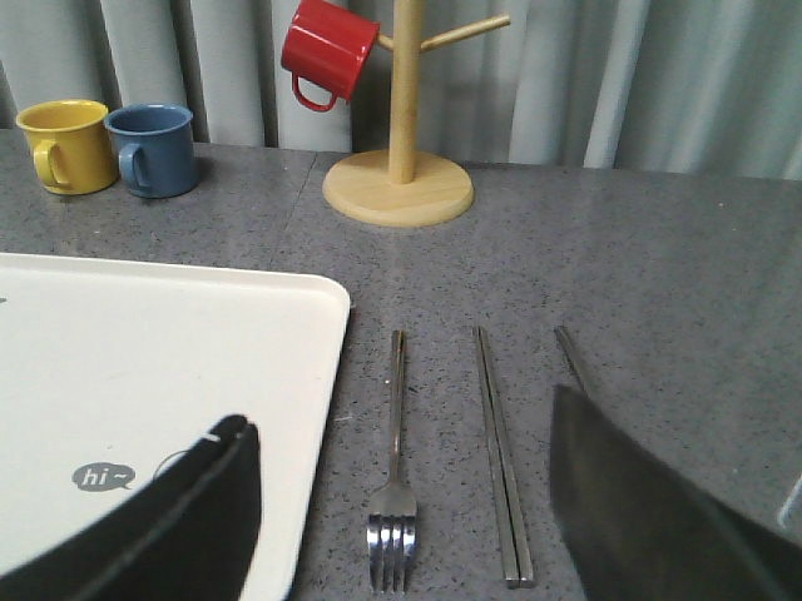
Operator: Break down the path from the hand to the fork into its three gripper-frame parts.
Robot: 0.007 meters left, 0.150 meters down and 0.164 meters forward
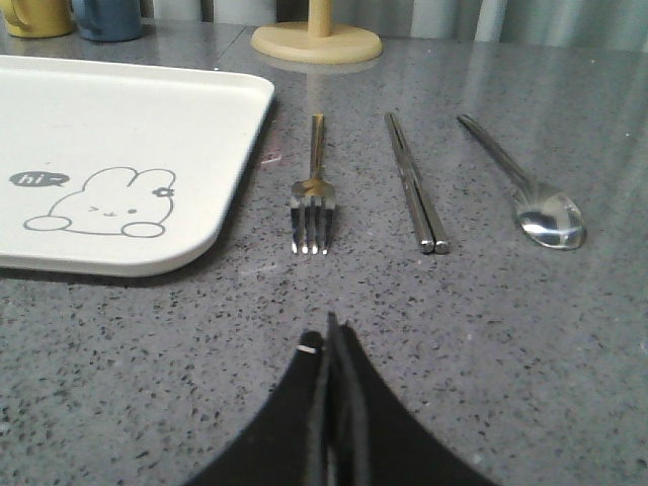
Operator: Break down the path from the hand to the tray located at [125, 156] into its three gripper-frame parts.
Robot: 0.126 meters left, 0.005 meters up and 0.208 meters forward
